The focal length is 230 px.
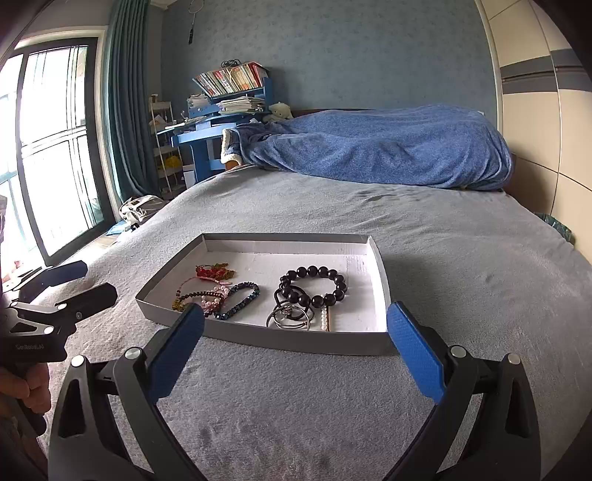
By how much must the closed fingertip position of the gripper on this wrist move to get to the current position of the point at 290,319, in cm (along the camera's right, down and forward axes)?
(-0.4, 4.8, 11.3)

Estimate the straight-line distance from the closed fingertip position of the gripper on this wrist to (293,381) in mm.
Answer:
98

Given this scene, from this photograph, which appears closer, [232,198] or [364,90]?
[232,198]

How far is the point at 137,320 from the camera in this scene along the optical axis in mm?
241

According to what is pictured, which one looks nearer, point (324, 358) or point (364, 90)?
point (324, 358)

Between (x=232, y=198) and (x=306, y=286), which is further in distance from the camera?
(x=232, y=198)

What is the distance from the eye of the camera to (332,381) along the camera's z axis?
0.17m

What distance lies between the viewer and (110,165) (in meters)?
1.40

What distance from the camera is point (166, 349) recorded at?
69 millimetres

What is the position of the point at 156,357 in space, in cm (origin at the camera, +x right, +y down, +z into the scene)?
(-4.9, 4.1, 6.3)

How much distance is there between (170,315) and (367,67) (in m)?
1.88

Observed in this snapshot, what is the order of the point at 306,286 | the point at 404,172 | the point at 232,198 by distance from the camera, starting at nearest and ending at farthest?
1. the point at 306,286
2. the point at 232,198
3. the point at 404,172

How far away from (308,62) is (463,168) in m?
1.42

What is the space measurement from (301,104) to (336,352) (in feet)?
5.86

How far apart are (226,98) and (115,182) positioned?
1.18 m

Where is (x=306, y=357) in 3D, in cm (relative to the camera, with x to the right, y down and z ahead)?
(1.3, 11.0, 19.8)

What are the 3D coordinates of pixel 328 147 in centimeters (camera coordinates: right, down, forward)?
(15.6, -42.7, 94.6)

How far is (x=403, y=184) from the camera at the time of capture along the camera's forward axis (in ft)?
2.59

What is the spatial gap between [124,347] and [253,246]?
0.26 metres

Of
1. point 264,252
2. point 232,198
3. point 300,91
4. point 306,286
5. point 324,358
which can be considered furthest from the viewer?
point 300,91

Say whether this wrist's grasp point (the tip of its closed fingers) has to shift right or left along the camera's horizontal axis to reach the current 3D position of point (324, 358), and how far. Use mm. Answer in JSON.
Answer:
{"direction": "right", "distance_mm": 29}

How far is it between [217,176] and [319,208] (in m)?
0.51

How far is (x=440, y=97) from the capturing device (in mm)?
1190

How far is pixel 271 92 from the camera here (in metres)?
1.50

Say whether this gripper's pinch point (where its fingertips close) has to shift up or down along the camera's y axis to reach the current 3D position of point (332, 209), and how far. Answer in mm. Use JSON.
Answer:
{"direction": "up", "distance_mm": 118}

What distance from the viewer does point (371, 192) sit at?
2.237ft

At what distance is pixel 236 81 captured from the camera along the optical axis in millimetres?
1394
